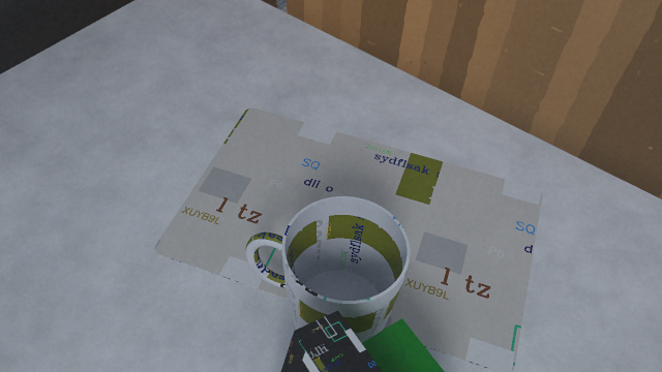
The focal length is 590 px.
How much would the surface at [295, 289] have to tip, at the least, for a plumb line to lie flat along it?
2 degrees
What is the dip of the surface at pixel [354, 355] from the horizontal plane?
12 degrees
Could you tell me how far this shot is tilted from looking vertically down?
40 degrees
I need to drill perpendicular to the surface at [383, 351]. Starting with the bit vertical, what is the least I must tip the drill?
0 degrees
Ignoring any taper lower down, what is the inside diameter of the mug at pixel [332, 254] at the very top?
3 in
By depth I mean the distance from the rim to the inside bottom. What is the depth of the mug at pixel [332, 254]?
4 in
